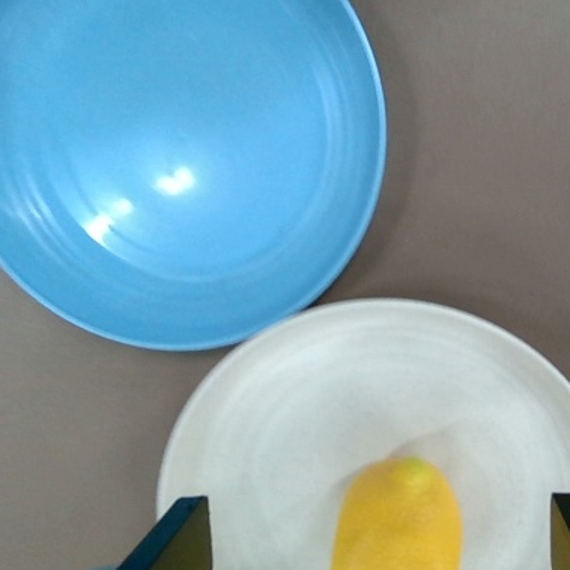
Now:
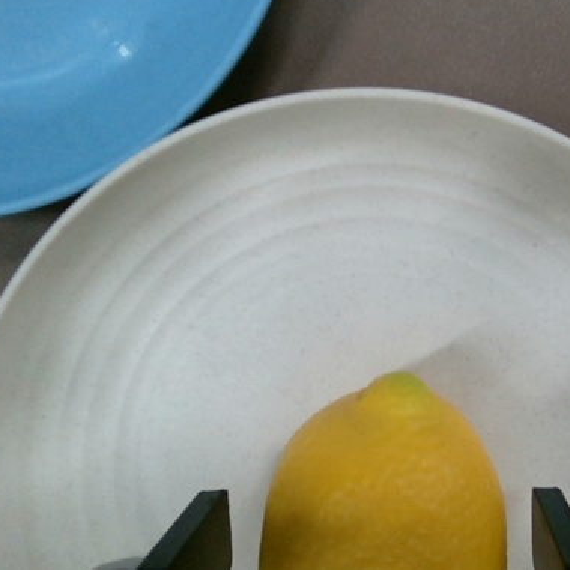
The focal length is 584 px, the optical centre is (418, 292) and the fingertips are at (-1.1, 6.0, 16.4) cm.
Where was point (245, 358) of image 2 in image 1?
[322, 429]
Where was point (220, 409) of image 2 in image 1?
[305, 454]
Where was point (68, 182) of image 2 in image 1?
[241, 332]
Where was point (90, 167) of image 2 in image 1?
[255, 323]
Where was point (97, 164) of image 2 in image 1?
[259, 321]
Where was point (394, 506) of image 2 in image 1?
[405, 532]
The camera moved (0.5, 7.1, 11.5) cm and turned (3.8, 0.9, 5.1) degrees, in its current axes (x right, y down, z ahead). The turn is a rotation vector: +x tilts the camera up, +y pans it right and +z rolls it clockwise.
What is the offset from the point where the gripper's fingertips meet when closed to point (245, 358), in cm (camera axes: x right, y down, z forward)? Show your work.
Match in image 1: (322, 429)
Lens distortion: small
With the camera's turn undone = (322, 429) rotated by (-3.8, -0.9, -5.1) degrees = (325, 480)
Parallax in y = 480 - 358 = 122 px
Pixels from centre = 480 - 292 = 188 px
Depth = (focal length × move down - pixels from centre × move ahead) / parallax = (584 × 7.1 - 188 × 11.5) / 122 = (4146.4 - 2162) / 122 = 1984.4 / 122 = 16.3 cm
Right of the camera = (x - centre x) × depth / focal length = (245 - 418) × 16.3 / 584 = -4.8 cm
Down from the camera = (y - centre y) × depth / focal length = (358 - 292) × 16.3 / 584 = 1.8 cm
From the fingertips = (right, down, depth) - fingertips = (-4.8, 1.8, 16.3) - (-1.1, 6.0, 16.4) = (-3.7, -4.2, -0.1) cm
Would the fingertips close on that exact spot? no
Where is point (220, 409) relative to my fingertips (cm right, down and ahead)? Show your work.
Match in image 1: (305, 454)
Lens distortion: small
With the camera's turn undone = (305, 454) rotated by (-3.8, -0.9, -5.1) degrees = (310, 507)
Parallax in y = 507 - 409 = 98 px
Pixels from centre = 507 - 292 = 215 px
Depth = (focal length × move down - pixels from centre × move ahead) / parallax = (584 × 7.1 - 215 × 11.5) / 98 = (4146.4 - 2472.5) / 98 = 1673.9 / 98 = 17.1 cm
Right of the camera = (x - centre x) × depth / focal length = (220 - 418) × 17.1 / 584 = -5.8 cm
Down from the camera = (y - centre y) × depth / focal length = (409 - 292) × 17.1 / 584 = 3.4 cm
From the fingertips = (right, down, depth) - fingertips = (-5.8, 3.4, 17.1) - (-1.1, 6.0, 16.4) = (-4.7, -2.6, 0.7) cm
Would the fingertips close on that exact spot? no
